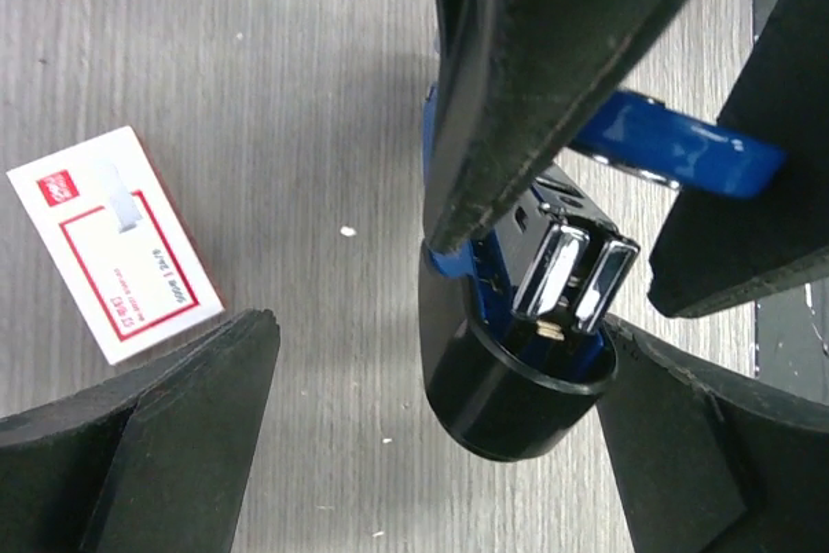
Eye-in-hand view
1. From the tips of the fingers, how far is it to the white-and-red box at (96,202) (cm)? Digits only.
11.6
